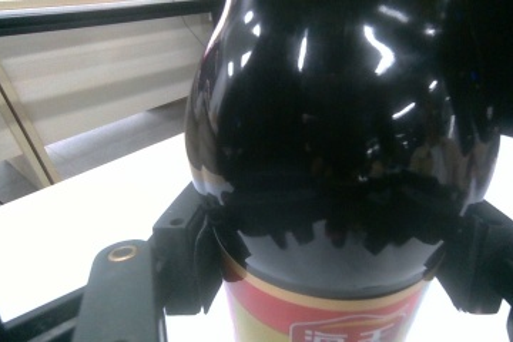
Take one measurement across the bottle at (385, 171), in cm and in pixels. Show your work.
Physical size ≈ 6.3 cm
Endpoints: (193, 171), (490, 171)
Size in pixels = 490 - 193 = 297 px
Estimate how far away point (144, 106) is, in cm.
148.3
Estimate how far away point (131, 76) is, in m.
1.378
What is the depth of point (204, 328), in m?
0.203
